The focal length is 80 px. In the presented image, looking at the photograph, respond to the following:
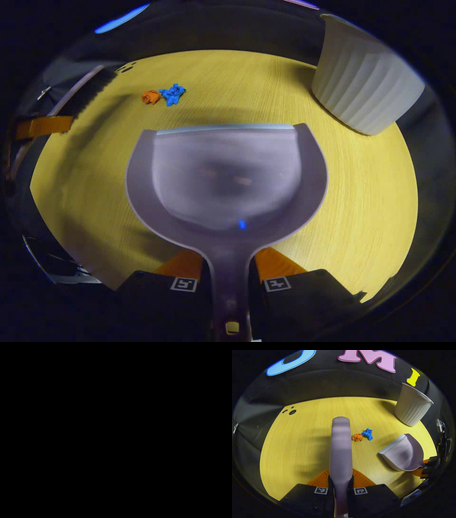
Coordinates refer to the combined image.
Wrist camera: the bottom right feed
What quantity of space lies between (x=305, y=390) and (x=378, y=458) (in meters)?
0.56

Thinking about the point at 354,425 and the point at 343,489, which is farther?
the point at 354,425

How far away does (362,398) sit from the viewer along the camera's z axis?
1.507 ft

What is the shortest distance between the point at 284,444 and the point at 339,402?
1.271ft

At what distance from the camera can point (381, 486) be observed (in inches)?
2.44

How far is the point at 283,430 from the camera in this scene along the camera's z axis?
0.950ft

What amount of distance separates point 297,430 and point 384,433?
38.7cm

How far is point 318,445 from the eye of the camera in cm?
25.2

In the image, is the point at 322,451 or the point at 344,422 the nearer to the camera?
the point at 344,422

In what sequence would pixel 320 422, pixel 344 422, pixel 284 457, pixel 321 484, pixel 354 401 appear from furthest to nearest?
pixel 354 401
pixel 320 422
pixel 284 457
pixel 344 422
pixel 321 484

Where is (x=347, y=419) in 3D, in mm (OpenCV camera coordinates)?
(6, -31, 144)

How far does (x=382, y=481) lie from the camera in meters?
0.17

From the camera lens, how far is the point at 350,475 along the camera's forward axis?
0.325 ft

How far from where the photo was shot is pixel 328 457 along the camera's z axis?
227 millimetres

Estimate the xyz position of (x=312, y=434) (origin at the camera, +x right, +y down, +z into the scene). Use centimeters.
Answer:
(-12.6, 0.3, 27.8)

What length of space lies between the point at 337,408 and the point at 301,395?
0.28 m

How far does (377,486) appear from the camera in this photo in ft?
0.21

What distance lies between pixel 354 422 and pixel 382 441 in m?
0.15

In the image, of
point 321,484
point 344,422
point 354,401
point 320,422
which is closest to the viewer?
point 321,484

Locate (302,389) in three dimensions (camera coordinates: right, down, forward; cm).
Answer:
(-25.3, -31.8, 33.5)

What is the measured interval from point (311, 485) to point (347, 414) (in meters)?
0.35

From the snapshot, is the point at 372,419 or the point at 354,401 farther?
the point at 354,401

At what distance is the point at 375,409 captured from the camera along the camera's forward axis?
0.39 metres
